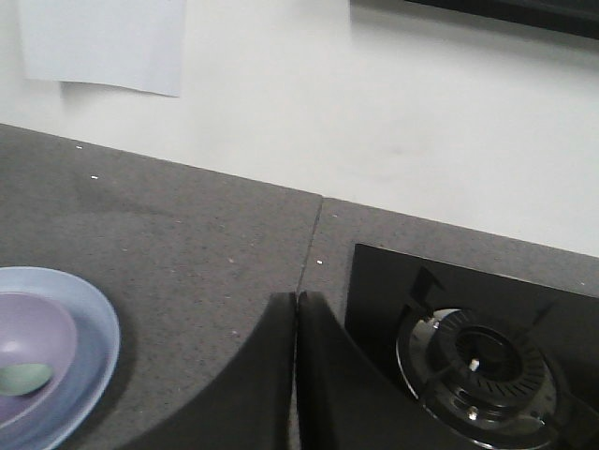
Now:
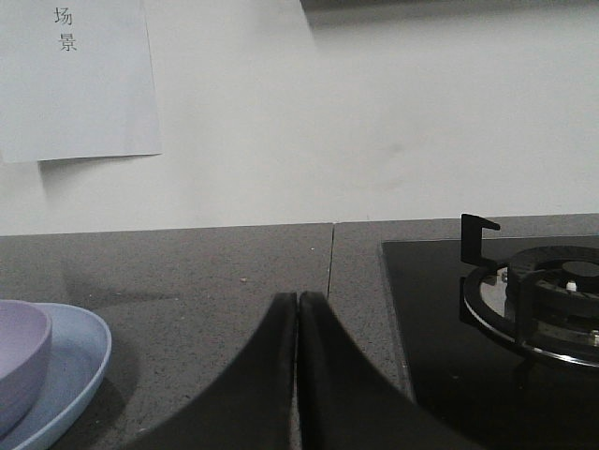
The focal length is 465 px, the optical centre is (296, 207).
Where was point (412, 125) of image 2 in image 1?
[416, 136]
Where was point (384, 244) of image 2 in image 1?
[357, 245]
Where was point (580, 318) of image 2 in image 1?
[467, 396]
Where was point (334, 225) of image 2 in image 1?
[322, 200]
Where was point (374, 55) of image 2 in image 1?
[401, 65]
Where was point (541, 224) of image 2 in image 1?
[496, 248]
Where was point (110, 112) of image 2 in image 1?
[134, 47]
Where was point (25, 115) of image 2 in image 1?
[50, 36]
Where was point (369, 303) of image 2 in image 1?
hidden
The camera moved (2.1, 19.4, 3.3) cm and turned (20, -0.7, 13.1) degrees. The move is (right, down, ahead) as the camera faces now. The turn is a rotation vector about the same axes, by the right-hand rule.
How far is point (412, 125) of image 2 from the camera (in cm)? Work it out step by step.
Match in image 1: (416, 136)
Lens distortion: small
Without the rotation = (416, 136) rotated by (-20, 0.7, -13.1) degrees = (421, 272)
Shift in y = 272 - 125 = 147 px
Pixels from centre = 272 - 207 = 65 px
Depth = (focal length × move down - pixels from centre × move ahead) / shift = (465 × 19.4 - 65 × 3.3) / 147 = (9021 - 214.5) / 147 = 8806.5 / 147 = 59.9 cm
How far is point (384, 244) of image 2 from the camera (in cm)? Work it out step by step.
Match in image 1: (357, 245)
Lens distortion: small
Without the rotation = (357, 245) rotated by (-20, 0.7, -13.1) degrees = (396, 401)
Shift in y = 401 - 244 = 157 px
Pixels from centre = 401 - 207 = 194 px
Depth = (focal length × move down - pixels from centre × move ahead) / shift = (465 × 19.4 - 194 × 3.3) / 157 = (9021 - 640.2) / 157 = 8380.8 / 157 = 53.4 cm
